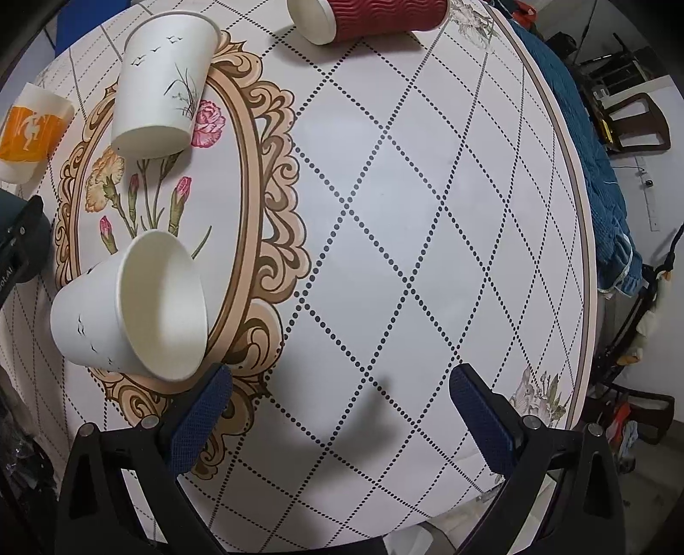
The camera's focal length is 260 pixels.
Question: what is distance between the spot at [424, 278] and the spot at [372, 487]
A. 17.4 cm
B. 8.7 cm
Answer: A. 17.4 cm

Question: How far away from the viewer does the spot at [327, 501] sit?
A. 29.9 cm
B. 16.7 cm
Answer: B. 16.7 cm

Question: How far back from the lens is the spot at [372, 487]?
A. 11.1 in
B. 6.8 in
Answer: B. 6.8 in

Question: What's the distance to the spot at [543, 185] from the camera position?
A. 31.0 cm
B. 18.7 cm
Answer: B. 18.7 cm

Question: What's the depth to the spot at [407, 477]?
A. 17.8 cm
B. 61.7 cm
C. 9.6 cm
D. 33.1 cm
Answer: A. 17.8 cm

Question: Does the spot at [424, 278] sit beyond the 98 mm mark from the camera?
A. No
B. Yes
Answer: B. Yes

